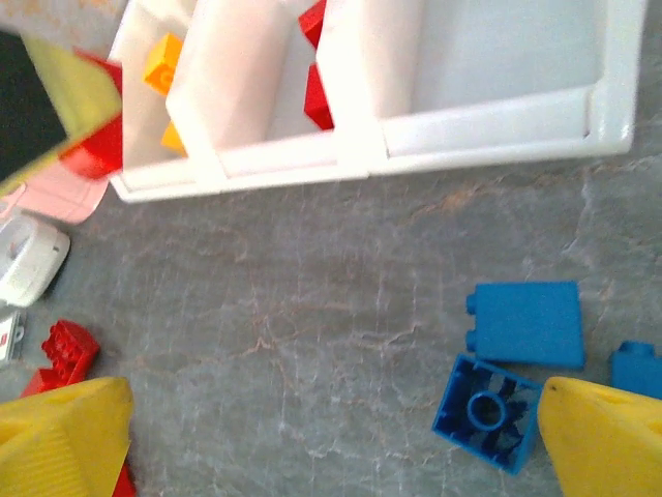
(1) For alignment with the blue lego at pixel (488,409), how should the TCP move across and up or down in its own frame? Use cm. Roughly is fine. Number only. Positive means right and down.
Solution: [6, 5]
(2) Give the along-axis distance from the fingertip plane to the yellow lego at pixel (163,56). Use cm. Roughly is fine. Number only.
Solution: 30
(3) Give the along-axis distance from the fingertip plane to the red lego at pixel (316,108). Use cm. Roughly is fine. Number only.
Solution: 20
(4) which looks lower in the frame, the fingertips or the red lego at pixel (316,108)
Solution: the fingertips
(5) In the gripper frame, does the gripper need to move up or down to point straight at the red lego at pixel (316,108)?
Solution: up
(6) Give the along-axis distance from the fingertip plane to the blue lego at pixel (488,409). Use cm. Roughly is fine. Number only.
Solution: 4
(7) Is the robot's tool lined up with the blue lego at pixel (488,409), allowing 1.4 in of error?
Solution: nope
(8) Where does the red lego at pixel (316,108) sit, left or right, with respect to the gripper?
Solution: left
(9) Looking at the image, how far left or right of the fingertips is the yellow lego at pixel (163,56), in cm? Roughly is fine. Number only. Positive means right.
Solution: -14
